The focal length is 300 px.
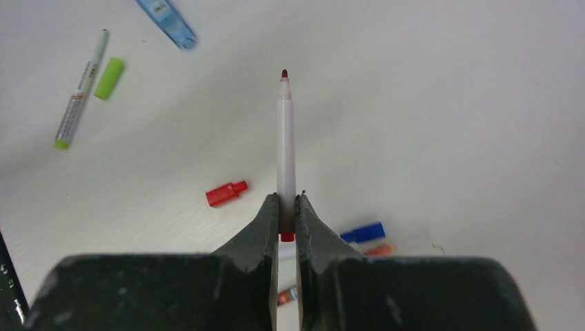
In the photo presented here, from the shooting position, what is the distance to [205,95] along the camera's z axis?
280mm

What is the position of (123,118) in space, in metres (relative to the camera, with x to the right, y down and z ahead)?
(-0.160, -0.045, 0.282)

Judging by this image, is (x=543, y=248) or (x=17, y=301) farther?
(x=17, y=301)

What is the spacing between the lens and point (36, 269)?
255mm

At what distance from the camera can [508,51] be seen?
0.860 feet

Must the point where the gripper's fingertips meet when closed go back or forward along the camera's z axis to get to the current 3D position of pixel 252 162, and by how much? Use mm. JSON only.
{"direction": "forward", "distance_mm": 110}

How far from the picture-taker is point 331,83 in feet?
0.887

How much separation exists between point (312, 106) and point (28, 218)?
0.275 m

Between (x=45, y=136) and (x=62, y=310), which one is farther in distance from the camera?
(x=45, y=136)

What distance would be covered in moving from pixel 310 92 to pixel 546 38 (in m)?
0.213

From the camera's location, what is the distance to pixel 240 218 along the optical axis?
9.79 inches

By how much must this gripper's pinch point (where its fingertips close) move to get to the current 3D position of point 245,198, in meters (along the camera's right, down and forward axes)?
(-0.036, 0.011, 0.103)

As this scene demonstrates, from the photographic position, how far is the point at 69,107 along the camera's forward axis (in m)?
0.279

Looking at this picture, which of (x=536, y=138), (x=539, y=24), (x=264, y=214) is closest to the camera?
(x=264, y=214)

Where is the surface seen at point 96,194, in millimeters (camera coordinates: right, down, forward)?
(-174, 25, 266)

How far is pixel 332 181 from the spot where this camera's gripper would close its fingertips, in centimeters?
10.6

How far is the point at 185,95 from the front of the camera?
0.924ft

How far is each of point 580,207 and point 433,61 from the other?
0.161 metres

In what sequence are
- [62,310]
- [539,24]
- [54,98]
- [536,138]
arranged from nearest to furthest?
1. [62,310]
2. [536,138]
3. [539,24]
4. [54,98]

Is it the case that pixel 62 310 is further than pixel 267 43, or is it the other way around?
pixel 267 43

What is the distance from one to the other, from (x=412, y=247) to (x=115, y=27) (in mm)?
355

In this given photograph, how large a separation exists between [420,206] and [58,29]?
1.318ft

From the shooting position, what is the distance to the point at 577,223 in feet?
0.732

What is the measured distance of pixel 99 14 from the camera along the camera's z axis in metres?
0.315

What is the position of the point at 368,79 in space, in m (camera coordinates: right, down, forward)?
(0.069, -0.078, 0.268)

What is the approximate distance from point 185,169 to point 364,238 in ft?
0.534

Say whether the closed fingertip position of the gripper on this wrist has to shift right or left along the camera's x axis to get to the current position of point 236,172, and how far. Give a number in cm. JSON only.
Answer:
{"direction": "left", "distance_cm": 4.6}
